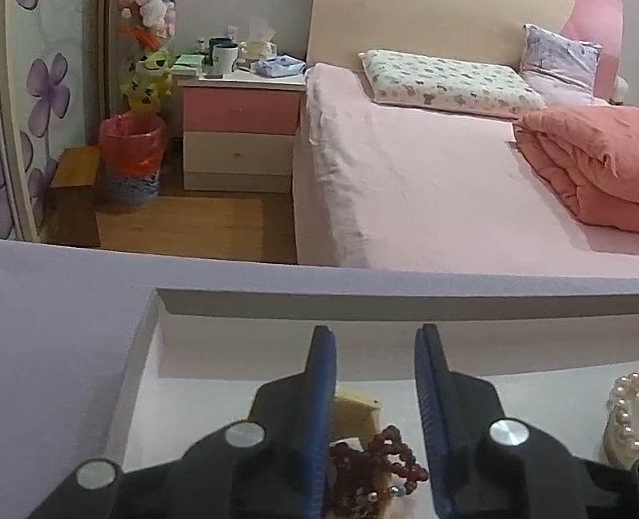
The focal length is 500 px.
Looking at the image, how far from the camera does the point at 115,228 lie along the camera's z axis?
63.95 inches

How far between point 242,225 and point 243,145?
12.26 inches

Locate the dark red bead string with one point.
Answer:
(378,468)

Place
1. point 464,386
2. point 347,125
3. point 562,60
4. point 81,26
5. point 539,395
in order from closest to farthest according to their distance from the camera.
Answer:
point 464,386 → point 539,395 → point 347,125 → point 81,26 → point 562,60

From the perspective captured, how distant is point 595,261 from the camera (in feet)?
3.068

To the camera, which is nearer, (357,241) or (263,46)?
(357,241)

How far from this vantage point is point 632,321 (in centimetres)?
25.5

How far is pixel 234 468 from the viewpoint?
72 mm

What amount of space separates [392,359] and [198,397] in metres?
0.094

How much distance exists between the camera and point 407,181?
3.727ft

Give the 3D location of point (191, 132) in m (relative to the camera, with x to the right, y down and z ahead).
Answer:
(-0.489, -0.466, 1.770)

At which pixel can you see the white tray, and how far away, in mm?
[426, 304], 239 mm

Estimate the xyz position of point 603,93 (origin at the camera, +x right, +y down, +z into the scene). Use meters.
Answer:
(1.336, -0.779, 1.962)

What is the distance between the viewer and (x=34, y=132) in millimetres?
1347

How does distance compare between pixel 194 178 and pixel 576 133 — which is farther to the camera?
pixel 194 178

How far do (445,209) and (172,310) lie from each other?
903 mm

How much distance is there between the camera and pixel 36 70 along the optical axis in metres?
1.282

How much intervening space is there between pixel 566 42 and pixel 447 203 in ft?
4.355

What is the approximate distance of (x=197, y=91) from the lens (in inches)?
66.20
